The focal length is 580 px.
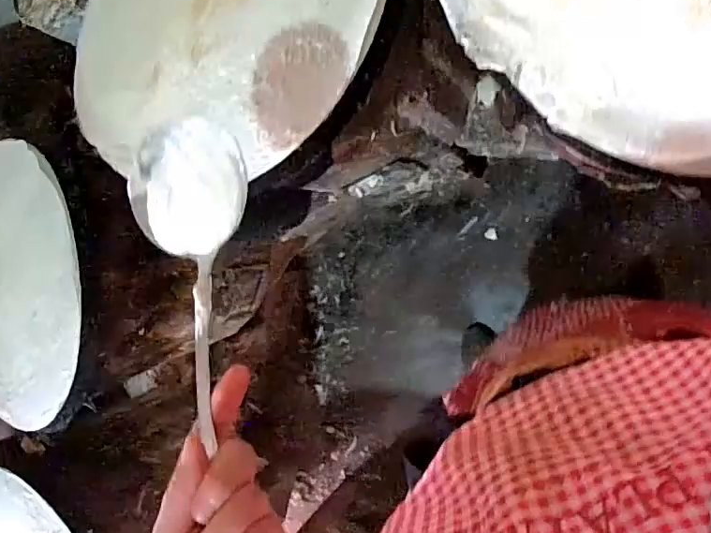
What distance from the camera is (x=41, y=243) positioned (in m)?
0.630

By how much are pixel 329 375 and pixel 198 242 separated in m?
1.058

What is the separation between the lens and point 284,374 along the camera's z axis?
4.427 ft

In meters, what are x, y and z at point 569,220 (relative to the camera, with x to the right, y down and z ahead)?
(0.471, -0.107, 1.214)

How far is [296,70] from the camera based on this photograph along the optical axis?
1.622 feet

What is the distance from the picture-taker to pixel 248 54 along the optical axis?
0.507 meters

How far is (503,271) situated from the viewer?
1280mm

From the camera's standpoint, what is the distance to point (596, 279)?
1.213m

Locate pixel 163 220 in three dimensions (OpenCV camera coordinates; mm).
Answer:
(-144, -35, 408)

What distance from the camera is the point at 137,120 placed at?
0.558 metres

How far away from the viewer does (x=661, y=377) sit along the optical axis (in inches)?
10.54

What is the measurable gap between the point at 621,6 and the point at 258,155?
1.081 feet

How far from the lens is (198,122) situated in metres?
0.392

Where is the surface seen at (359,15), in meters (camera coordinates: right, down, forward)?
(-0.008, -0.215, 0.468)
